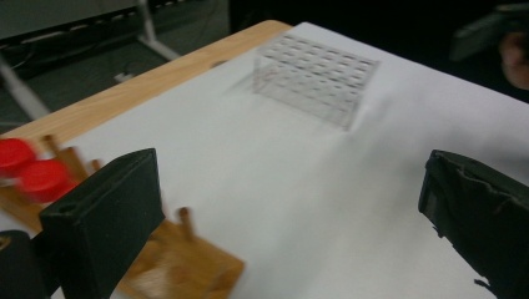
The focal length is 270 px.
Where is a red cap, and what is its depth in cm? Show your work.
Location: (16, 152)
Opposite edges: (18, 138), (18, 173)
Apparent span = 173 − 138 = 35 px
Actual span ≈ 2.0 cm
Depth = focal length × actual span / apparent span = 270 × 2.0 / 35 = 15.4 cm
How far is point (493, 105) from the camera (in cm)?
44.0
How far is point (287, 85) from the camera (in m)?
0.390
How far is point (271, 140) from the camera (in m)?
0.356
